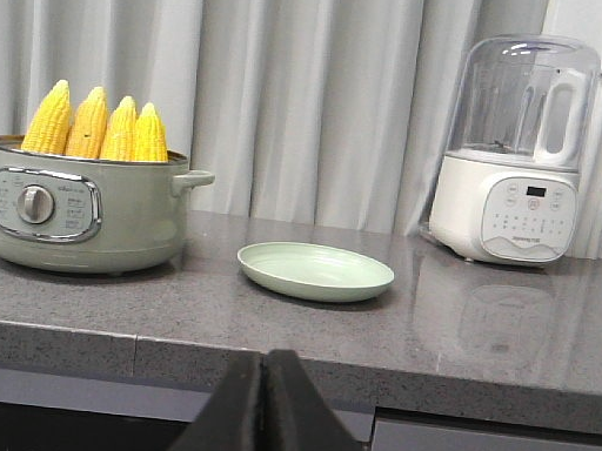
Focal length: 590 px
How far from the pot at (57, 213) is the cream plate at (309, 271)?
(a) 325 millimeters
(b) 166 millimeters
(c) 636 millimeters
a
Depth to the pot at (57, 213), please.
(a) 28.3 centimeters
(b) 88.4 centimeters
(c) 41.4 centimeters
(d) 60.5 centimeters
d
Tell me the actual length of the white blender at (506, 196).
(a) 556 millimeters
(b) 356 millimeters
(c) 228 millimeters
b
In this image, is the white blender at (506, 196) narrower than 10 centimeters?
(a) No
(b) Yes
a
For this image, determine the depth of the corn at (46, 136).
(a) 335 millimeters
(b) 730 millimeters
b
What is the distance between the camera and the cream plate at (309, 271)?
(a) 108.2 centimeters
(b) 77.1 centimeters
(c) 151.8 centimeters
b
